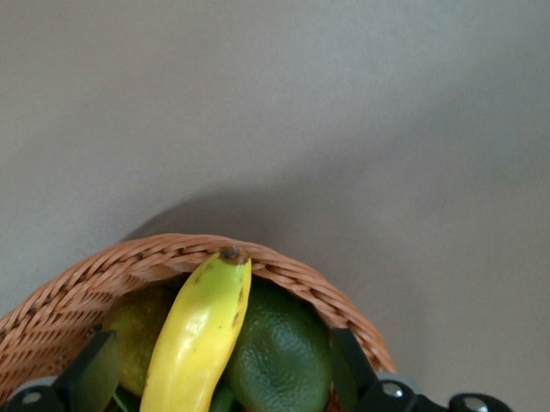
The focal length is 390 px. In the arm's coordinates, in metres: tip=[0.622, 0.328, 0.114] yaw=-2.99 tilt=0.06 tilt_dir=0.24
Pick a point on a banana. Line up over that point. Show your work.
Banana: pixel (203, 321)
Where the gripper would land: (228, 319)
Gap right in the picture: about -0.011 m
Gap up in the picture: about -0.001 m
Picture right, in the arm's axes = (cos(yaw), sin(yaw)) = (cos(-2.99), sin(-2.99)) = (-0.989, -0.151)
Picture up, in the arm's axes = (-sin(yaw), cos(yaw)) = (0.151, -0.989)
Move = gap right * picture right + gap up * picture up = -0.011 * (-0.989, -0.151) + (-0.001) * (0.151, -0.989) = (0.011, 0.003) m
New position = tip + move = (0.622, 0.328) + (0.011, 0.003) = (0.633, 0.331) m
Distance to move = sqrt(0.011^2 + 0.003^2) = 0.011 m
Already lined up (within 0.02 m)? 0.011 < 0.02, so yes
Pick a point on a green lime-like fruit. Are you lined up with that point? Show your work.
Green lime-like fruit: pixel (278, 371)
Where the gripper would land: (228, 319)
Gap right in the picture: about 0.023 m
Gap up in the picture: about -0.039 m
Picture right, in the arm's axes = (cos(yaw), sin(yaw)) = (cos(-2.99), sin(-2.99)) = (-0.989, -0.151)
Picture up, in the arm's axes = (-sin(yaw), cos(yaw)) = (0.151, -0.989)
Move = gap right * picture right + gap up * picture up = 0.023 * (-0.989, -0.151) + (-0.039) * (0.151, -0.989) = (-0.029, 0.035) m
New position = tip + move = (0.622, 0.328) + (-0.029, 0.035) = (0.593, 0.363) m
Distance to move = sqrt((-0.029)^2 + 0.035^2) = 0.045 m
Lined up (within 0.02 m)? 0.045 >= 0.02, so no
